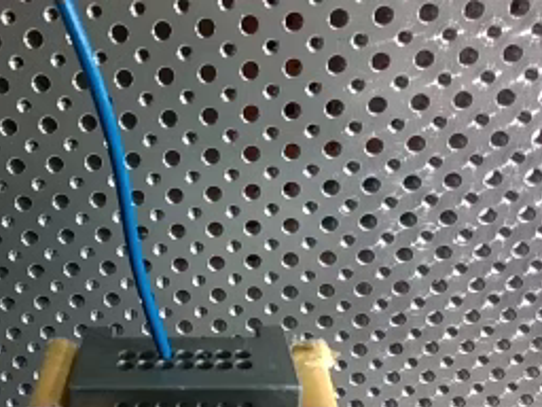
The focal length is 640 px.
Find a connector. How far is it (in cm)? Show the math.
Location: (183, 372)
Endpoints: (68, 380), (295, 380)
Size in the image = 295 - 68 = 227 px
True size ≈ 4.2 cm
Depth = focal length · true size / size in the image = 640 · 4.2 / 227 = 11.8 cm
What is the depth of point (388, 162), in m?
0.322
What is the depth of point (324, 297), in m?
0.355
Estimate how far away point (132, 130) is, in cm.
31.5
